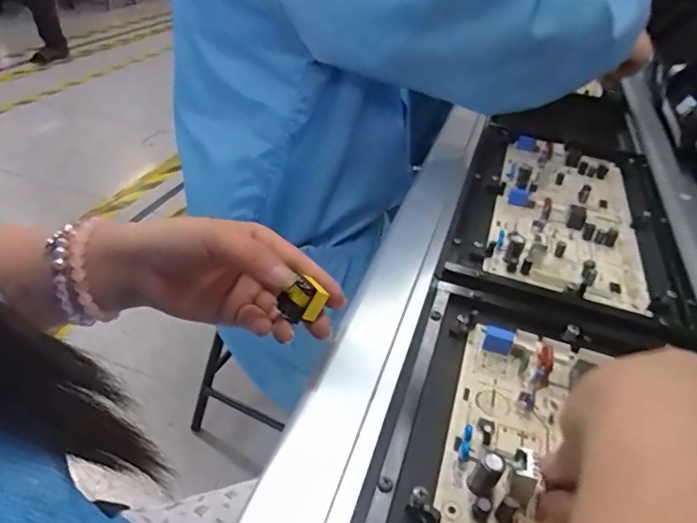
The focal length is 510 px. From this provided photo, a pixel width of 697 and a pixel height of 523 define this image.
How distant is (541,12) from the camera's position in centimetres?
48.4

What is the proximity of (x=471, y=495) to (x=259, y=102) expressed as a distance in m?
0.493

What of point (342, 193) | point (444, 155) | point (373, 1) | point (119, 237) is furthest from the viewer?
point (342, 193)

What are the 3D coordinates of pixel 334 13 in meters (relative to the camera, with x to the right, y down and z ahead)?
(-0.014, -0.253, 0.518)

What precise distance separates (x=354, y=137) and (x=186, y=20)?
24.0 cm

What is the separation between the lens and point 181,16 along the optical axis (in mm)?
601

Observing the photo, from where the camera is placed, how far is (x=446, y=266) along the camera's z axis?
39.9cm

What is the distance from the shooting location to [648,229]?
484mm

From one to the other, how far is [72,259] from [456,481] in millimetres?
260

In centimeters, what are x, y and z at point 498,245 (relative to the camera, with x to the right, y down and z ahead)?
(12.8, -1.4, 43.4)

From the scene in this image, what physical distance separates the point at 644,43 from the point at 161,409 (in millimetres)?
1110

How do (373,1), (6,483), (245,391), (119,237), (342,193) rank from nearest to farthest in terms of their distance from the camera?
(6,483) → (119,237) → (373,1) → (342,193) → (245,391)

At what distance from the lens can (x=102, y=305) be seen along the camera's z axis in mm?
329

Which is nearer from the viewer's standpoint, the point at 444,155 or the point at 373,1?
the point at 373,1

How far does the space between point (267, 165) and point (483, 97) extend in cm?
26.5

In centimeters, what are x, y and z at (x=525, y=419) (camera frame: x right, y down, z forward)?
(10.4, 9.3, 29.8)

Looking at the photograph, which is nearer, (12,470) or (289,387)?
(12,470)

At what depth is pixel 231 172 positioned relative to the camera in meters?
0.620

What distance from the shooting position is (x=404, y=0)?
48.8cm

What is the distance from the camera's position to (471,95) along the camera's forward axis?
56.5 cm

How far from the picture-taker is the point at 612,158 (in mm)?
615

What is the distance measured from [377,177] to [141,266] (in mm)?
426
